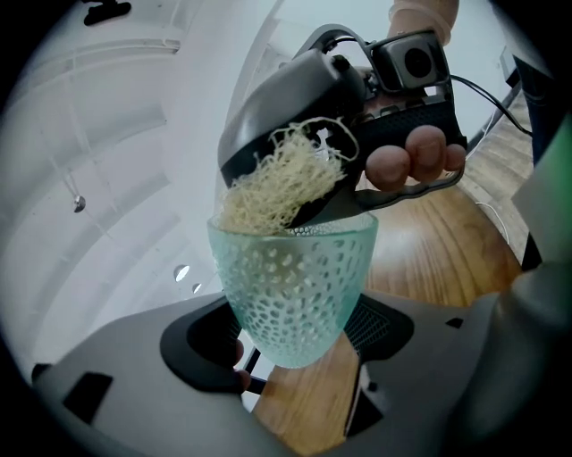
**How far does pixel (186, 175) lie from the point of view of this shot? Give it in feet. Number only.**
7.0

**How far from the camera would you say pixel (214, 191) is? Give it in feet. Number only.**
7.2

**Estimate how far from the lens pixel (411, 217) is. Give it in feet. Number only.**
1.0

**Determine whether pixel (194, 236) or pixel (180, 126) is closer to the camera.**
pixel (180, 126)

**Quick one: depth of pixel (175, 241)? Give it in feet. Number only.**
11.6

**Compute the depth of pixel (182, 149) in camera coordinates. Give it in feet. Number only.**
5.7

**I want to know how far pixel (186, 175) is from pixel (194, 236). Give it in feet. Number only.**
7.7

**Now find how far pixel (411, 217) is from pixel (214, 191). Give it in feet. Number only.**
8.4

